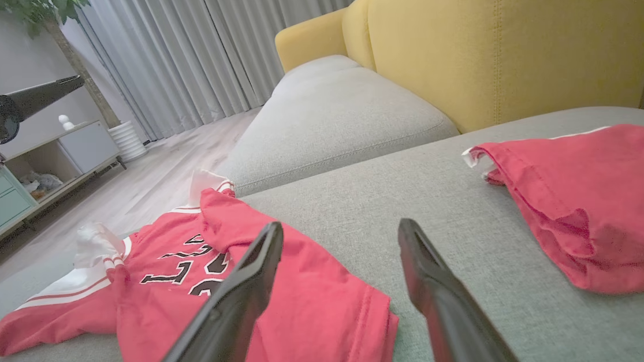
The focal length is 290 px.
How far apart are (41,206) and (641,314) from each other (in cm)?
278.8

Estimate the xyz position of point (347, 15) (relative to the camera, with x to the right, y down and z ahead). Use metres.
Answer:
(0.182, -1.139, 2.054)

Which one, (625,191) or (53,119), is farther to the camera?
(53,119)

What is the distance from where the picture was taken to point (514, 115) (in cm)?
48.9

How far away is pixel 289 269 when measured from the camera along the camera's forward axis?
212 mm

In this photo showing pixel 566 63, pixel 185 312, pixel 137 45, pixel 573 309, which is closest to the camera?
pixel 573 309

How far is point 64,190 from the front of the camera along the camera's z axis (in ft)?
7.013

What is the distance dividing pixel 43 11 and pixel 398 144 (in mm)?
3548

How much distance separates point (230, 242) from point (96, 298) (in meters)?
0.151

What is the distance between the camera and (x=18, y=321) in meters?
0.254

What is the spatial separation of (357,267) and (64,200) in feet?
10.502

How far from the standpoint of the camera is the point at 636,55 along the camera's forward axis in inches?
17.20

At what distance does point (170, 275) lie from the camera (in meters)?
0.270

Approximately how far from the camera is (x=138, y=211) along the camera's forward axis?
1660 mm

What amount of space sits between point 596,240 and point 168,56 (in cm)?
404.4

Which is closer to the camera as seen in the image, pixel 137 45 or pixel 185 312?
pixel 185 312

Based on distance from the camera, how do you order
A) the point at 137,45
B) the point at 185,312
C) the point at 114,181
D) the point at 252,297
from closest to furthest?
the point at 252,297 → the point at 185,312 → the point at 114,181 → the point at 137,45

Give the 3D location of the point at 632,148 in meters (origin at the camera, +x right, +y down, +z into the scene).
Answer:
(0.238, -0.026, 0.200)

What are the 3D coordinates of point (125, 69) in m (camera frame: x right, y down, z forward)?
(-2.267, -1.279, 3.449)

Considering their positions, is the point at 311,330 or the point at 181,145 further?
the point at 181,145

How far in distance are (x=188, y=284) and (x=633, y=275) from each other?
31.3 centimetres

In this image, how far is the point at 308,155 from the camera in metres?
0.585

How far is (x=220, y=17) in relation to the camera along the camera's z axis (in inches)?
128.99
